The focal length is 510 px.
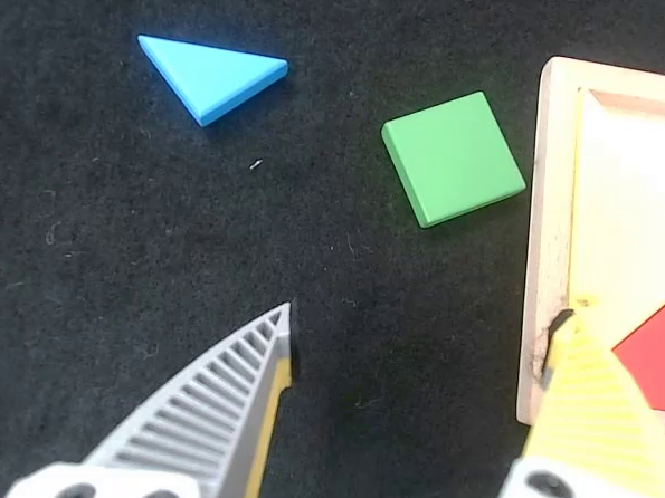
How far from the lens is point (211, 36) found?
0.169 meters

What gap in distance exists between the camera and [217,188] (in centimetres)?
15.9

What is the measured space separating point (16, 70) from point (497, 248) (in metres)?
0.164

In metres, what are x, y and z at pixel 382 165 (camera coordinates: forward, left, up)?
(0.165, -0.016, 0.027)

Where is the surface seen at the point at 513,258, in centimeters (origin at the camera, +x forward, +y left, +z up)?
(16.4, -5.8, -0.3)

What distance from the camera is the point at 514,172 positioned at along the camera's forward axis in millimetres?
162

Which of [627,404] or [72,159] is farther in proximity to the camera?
[72,159]

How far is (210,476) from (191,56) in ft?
0.421

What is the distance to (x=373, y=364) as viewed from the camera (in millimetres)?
153

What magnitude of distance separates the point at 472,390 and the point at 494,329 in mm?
20

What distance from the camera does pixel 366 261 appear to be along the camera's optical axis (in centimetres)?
15.9

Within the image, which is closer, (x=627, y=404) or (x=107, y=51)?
(x=627, y=404)

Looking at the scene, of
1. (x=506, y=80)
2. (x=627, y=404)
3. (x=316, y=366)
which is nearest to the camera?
(x=627, y=404)

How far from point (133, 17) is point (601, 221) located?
0.552 feet

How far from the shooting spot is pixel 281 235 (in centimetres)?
15.8

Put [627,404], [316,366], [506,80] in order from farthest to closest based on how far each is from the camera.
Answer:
[506,80] > [316,366] > [627,404]

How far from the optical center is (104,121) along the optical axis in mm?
160

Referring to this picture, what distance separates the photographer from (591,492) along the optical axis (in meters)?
0.067

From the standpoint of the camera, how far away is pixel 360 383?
15.2 centimetres

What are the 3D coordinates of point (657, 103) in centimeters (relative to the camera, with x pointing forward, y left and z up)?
(17.7, -11.2, 5.0)

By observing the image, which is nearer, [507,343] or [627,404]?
[627,404]

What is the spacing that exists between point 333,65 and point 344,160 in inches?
1.34

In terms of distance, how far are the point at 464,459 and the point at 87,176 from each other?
14.1 centimetres
